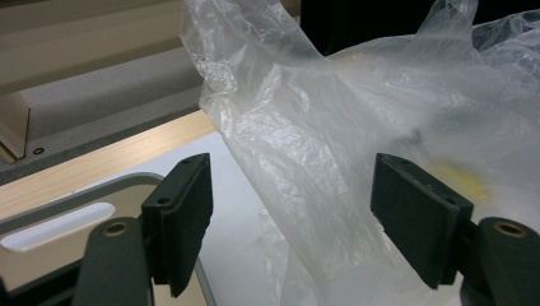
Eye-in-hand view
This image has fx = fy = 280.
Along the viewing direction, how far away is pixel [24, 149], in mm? I'd say 1462 millimeters.
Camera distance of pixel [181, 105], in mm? Close to 1734 millimeters.
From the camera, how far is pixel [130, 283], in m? Approximately 0.049 meters.
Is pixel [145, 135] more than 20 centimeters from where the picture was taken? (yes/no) yes
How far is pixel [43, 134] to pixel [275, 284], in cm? Looks like 185.6 centimeters.
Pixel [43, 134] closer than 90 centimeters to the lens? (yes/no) no
